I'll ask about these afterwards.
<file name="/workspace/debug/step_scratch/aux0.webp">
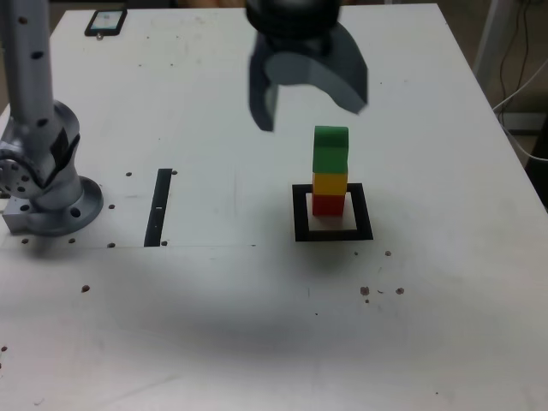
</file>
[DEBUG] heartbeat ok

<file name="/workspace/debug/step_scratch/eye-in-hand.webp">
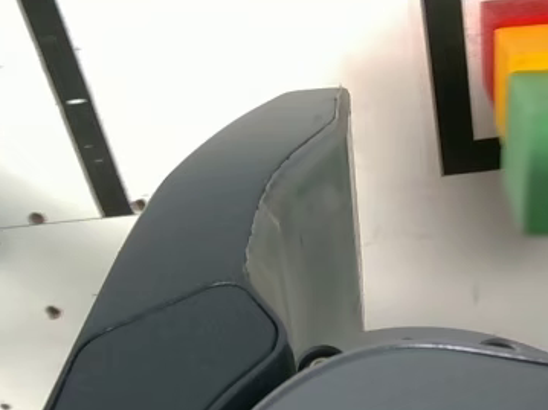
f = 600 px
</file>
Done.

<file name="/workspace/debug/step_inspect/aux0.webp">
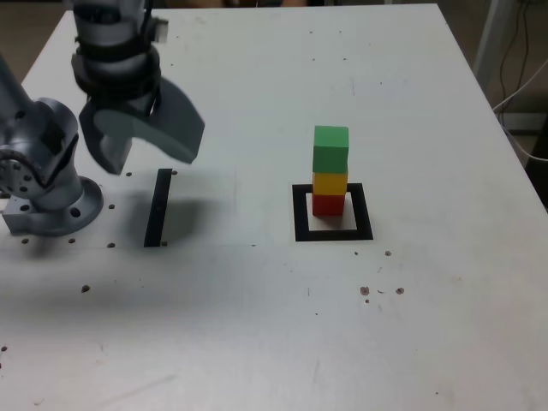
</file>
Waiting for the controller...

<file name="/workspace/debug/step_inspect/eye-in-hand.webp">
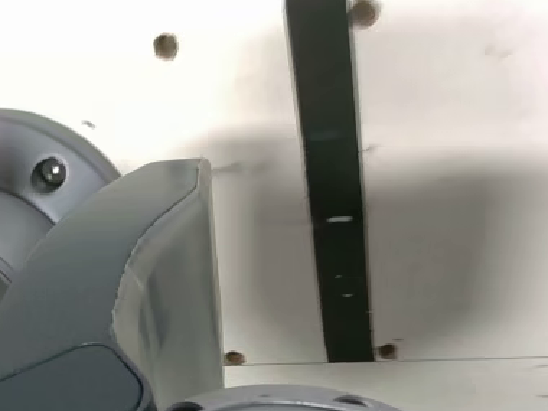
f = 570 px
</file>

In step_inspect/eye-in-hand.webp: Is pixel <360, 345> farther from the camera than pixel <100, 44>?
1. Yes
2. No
1
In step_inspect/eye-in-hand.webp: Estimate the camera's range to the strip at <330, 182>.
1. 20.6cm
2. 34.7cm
1
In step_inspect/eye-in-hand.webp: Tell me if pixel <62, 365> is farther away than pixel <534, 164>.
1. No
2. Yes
1
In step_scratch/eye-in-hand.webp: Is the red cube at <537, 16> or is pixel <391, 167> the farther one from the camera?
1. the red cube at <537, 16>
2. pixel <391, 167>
2
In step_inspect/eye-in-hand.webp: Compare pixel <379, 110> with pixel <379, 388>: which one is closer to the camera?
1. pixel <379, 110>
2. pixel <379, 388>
1
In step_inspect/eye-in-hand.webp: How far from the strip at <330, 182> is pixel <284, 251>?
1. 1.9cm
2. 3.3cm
2
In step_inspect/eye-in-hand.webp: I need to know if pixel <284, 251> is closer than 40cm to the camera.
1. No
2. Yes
2
